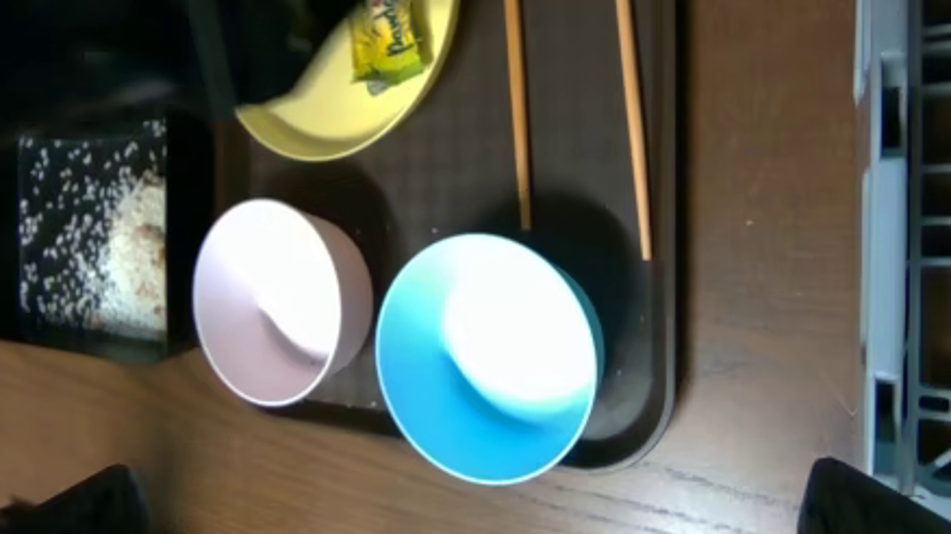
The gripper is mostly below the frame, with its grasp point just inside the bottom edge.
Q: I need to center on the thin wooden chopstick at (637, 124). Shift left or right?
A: right
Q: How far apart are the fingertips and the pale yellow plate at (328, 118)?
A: 37.1 centimeters
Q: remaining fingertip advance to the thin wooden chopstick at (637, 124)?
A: 26.1 centimeters
